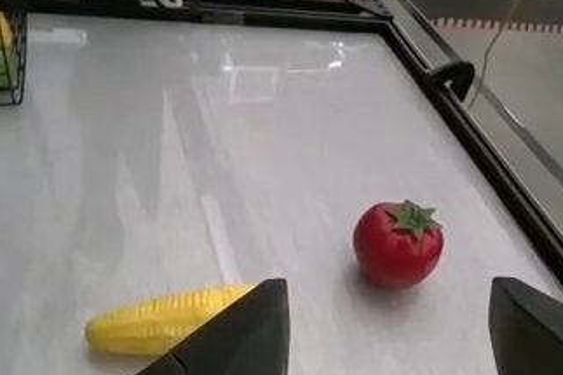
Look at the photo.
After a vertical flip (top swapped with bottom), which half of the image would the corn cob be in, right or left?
Left
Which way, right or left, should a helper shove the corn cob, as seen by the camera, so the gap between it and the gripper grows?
Left
